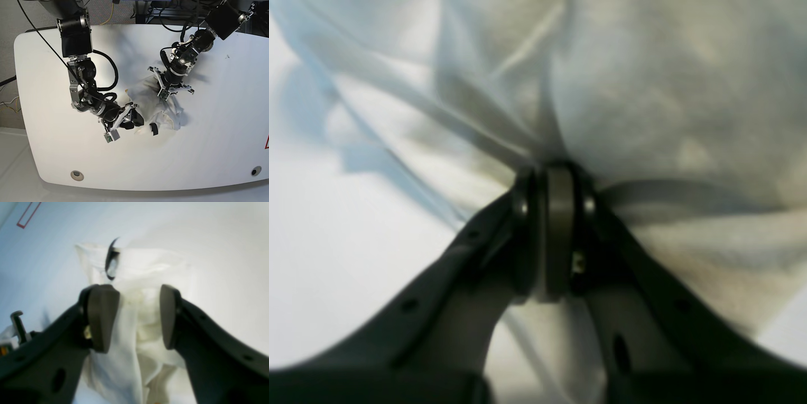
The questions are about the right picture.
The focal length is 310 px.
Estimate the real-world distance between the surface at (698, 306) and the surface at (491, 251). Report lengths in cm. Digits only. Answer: 5.0
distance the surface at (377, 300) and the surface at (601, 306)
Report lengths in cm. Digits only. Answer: 8.8
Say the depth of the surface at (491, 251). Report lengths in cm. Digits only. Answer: 8.1
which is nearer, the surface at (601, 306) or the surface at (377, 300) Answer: surface at (601, 306)
